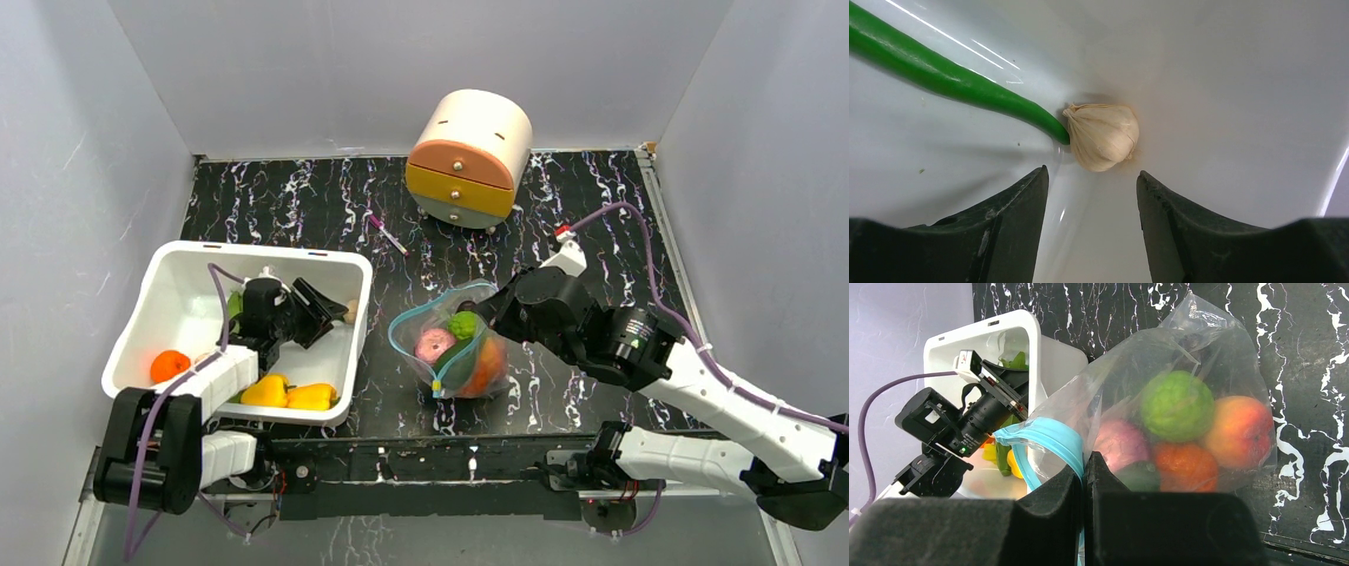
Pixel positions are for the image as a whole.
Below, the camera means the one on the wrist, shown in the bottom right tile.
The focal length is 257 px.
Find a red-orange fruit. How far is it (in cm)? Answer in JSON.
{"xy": [1238, 430], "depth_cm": 25.0}
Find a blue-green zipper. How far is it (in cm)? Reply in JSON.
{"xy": [1049, 436], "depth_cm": 11.2}
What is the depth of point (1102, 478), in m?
0.102
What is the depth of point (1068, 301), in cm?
49.1
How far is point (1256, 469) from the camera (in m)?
0.291
